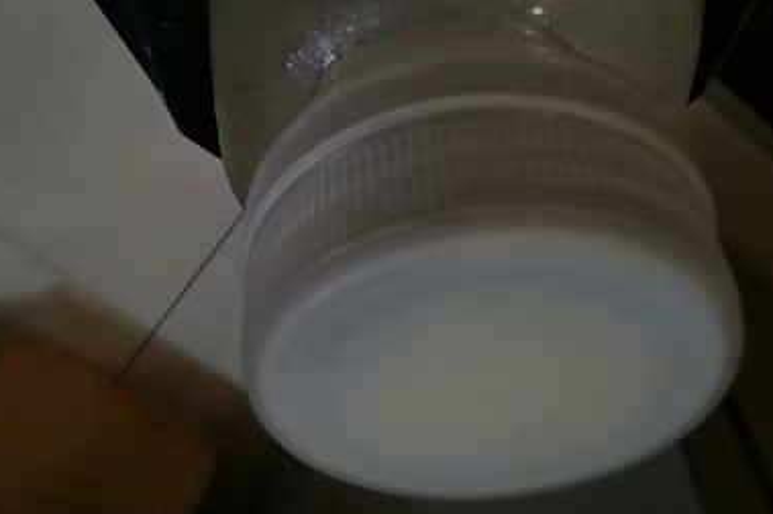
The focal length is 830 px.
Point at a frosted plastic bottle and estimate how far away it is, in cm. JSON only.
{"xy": [490, 288], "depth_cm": 5.8}
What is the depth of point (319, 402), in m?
0.07
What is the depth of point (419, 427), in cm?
7.2
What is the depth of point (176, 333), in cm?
90.4
